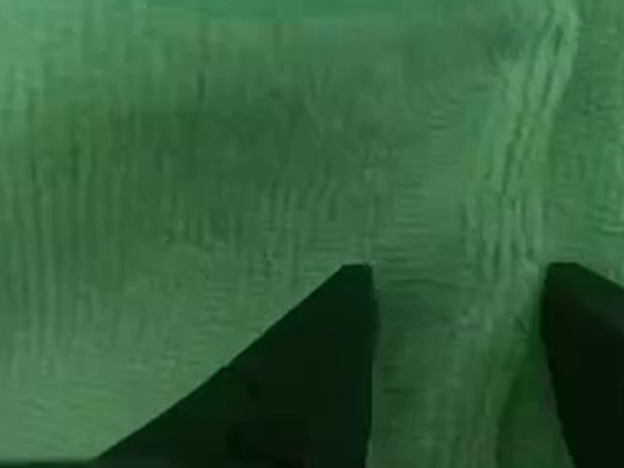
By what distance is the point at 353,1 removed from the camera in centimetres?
11.6

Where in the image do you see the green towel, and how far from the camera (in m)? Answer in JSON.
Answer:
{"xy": [517, 202], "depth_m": 0.107}

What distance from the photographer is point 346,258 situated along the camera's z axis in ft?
0.37

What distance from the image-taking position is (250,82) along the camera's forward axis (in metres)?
0.12

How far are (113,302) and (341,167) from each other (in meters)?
0.04

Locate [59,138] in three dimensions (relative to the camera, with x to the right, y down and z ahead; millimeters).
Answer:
(-37, -15, 122)

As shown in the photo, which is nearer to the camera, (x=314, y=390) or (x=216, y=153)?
(x=314, y=390)

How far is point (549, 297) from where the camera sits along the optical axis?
0.344 feet

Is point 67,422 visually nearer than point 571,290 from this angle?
No

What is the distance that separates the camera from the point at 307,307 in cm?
8.9

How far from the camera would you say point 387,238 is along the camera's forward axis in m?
0.11

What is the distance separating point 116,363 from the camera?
0.394 ft

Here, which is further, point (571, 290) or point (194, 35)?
point (194, 35)

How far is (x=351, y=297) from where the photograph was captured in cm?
9.2

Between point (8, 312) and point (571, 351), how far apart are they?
0.08 m

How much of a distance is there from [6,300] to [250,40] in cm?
5.3

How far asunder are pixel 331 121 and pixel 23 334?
0.06 m

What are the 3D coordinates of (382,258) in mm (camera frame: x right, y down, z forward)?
(10, 3, 111)
